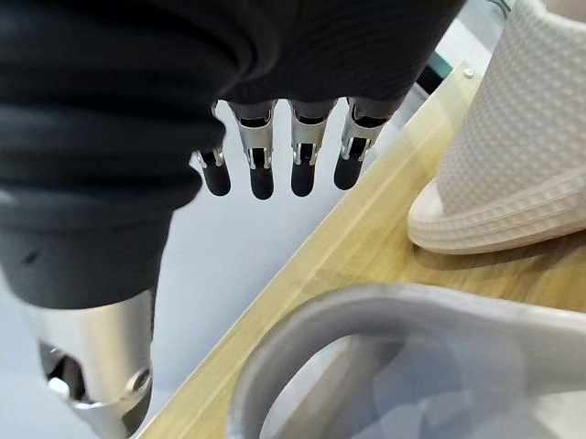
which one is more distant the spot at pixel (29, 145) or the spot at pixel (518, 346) The spot at pixel (518, 346)
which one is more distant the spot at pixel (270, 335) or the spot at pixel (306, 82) The spot at pixel (270, 335)
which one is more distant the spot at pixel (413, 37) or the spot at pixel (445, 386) The spot at pixel (445, 386)
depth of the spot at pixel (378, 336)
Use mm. Around 132 mm
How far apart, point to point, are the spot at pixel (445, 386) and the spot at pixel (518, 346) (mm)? Around 36 mm
